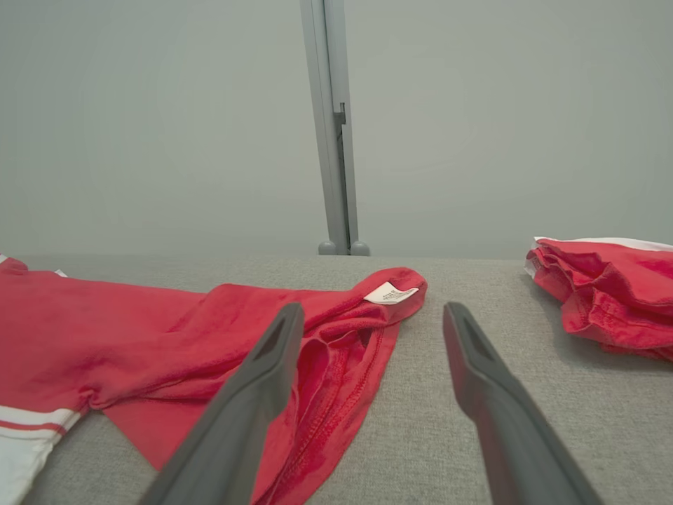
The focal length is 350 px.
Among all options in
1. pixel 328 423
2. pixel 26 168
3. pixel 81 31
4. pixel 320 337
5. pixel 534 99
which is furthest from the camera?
pixel 26 168

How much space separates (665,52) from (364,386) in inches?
25.80

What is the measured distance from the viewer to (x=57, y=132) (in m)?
0.755

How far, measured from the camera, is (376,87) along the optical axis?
0.603m

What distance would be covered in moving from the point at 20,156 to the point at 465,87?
0.920 m

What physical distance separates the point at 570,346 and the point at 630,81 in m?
0.517

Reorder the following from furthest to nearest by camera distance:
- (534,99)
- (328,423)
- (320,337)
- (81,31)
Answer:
(81,31)
(534,99)
(320,337)
(328,423)

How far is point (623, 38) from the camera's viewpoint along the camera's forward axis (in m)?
0.479

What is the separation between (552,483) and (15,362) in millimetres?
303

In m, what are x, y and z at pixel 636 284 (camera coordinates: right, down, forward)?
(0.174, 0.018, 0.183)

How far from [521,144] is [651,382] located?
489 mm

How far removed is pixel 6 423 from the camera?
0.640ft

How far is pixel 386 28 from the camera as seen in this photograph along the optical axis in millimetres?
564

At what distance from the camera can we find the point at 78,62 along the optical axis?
2.253ft

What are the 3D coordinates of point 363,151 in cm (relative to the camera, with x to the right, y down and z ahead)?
(5.0, -18.6, 65.4)

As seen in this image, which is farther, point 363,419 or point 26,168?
point 26,168

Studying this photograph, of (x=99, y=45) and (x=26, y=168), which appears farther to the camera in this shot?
(x=26, y=168)

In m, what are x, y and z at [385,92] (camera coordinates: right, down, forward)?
(0.084, -0.270, 0.603)

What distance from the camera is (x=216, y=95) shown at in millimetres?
667

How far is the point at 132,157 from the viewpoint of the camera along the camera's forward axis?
749mm

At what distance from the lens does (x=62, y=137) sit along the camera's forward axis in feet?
2.483

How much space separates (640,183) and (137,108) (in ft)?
3.006

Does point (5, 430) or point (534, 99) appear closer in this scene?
point (5, 430)
